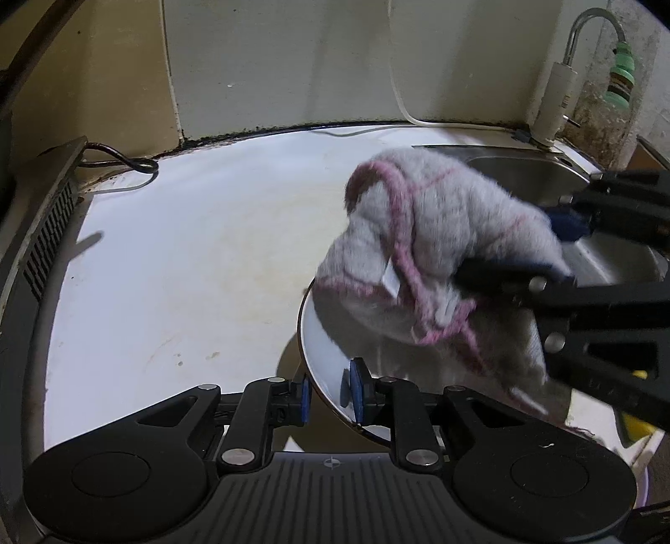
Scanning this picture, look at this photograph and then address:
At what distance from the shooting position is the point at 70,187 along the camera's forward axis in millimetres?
243

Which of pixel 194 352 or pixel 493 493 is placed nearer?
pixel 493 493

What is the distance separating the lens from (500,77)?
0.411 meters

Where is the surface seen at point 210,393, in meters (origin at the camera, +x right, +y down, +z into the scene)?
(-0.039, 0.033, 0.092)

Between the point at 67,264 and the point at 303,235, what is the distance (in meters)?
0.251

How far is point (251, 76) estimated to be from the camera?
32.2 cm

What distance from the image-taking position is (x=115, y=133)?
297mm

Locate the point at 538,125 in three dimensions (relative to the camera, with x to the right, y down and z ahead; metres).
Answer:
(0.427, -0.340, 0.468)

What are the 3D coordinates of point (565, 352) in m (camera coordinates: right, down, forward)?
(0.079, 0.021, 0.081)

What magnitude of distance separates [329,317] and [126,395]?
152 mm

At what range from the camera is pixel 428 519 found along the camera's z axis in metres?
0.042

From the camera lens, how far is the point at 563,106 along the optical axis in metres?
0.405

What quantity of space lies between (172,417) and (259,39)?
402 mm

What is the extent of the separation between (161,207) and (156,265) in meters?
0.087

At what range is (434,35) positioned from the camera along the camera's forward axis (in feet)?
1.083

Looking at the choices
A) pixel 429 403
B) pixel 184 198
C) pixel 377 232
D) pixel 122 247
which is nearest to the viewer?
pixel 429 403

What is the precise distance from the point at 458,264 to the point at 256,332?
14.0 centimetres

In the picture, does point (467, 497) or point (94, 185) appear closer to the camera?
point (467, 497)

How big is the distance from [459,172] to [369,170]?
0.044 m

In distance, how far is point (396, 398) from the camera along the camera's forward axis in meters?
0.093

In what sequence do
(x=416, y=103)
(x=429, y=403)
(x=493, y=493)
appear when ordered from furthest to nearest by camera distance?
(x=416, y=103), (x=429, y=403), (x=493, y=493)

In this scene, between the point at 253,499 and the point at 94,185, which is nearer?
the point at 253,499

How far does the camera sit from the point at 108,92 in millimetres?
250
